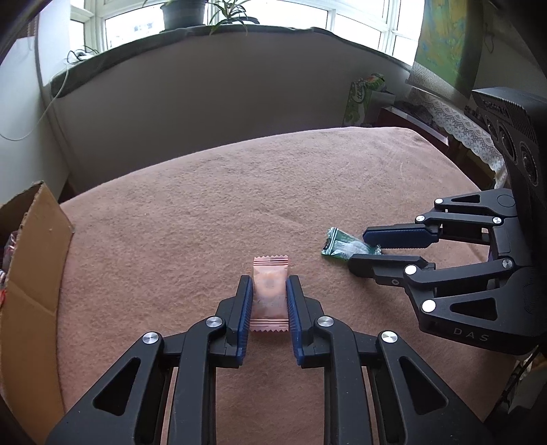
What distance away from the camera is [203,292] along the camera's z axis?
125mm

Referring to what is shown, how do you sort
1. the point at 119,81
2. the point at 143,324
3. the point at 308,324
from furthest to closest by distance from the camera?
1. the point at 119,81
2. the point at 143,324
3. the point at 308,324

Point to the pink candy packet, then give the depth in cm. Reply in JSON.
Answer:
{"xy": [269, 297], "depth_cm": 11.7}

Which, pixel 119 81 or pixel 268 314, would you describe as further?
pixel 119 81

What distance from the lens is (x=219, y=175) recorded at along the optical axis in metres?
0.200

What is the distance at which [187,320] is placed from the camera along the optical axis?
0.369 feet

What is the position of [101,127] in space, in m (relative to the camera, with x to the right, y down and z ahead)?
(-0.491, -0.293, 0.413)

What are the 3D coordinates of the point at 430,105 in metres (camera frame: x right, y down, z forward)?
(0.887, -0.674, 0.756)

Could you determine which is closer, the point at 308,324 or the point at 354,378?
the point at 354,378

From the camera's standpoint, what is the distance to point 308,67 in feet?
1.897

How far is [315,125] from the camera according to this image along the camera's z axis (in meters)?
0.797

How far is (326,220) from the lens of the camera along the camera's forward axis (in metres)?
0.170

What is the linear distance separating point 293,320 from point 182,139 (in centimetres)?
66.2

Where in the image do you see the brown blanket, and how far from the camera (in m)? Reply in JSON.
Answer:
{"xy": [212, 212], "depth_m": 0.168}

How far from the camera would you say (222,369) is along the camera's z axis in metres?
0.096

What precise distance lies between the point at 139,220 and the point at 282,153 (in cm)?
16.7

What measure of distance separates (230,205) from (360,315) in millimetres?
130

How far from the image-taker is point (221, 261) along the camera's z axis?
14.1cm
